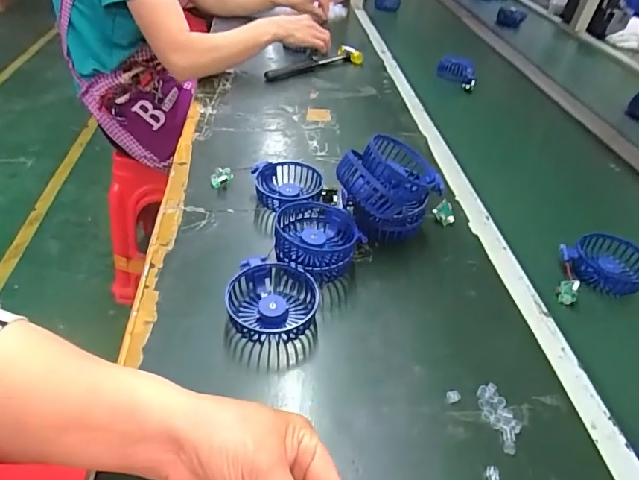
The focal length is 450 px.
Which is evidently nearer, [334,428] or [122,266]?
[334,428]

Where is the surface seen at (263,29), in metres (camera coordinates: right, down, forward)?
(-0.108, -0.404, 0.869)

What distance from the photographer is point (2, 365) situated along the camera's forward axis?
29.0 centimetres

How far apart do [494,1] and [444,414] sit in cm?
181.1

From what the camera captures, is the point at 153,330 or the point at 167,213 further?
the point at 167,213

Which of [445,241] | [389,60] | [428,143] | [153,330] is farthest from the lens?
[389,60]

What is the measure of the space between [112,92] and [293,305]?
2.314 feet

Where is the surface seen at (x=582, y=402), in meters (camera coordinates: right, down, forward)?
(0.236, 0.146, 0.406)

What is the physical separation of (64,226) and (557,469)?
1.62 meters

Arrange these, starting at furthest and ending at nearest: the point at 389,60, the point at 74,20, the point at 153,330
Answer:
the point at 389,60 → the point at 74,20 → the point at 153,330

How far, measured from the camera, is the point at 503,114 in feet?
3.30

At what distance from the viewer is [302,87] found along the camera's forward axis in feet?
2.88

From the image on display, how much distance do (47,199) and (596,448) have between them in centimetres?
166.5

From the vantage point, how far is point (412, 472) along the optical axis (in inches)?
13.93

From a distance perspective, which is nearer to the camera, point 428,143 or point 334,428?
point 334,428

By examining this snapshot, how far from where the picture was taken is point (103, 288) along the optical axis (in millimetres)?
1422

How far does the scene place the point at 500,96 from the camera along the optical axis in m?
1.00

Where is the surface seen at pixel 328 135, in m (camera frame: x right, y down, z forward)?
(0.015, -0.171, 0.742)

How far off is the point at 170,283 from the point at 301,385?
18.0 centimetres

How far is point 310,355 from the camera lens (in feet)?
1.45

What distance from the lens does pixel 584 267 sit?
0.56 meters

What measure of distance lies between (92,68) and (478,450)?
0.92 metres

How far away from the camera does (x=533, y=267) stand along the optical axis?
108.3 centimetres
